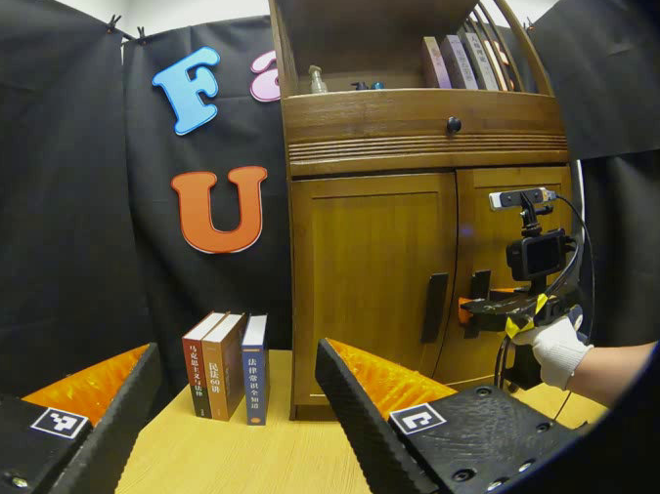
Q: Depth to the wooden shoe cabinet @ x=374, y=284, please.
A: 50.2 centimetres
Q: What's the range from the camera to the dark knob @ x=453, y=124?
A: 43.1 centimetres
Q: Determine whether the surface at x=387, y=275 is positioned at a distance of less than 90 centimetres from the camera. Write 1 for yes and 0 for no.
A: 1
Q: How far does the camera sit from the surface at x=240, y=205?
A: 89.6 centimetres
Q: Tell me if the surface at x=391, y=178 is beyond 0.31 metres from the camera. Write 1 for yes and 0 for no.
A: 1
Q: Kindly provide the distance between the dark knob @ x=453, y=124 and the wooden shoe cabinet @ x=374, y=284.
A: 31.0 centimetres
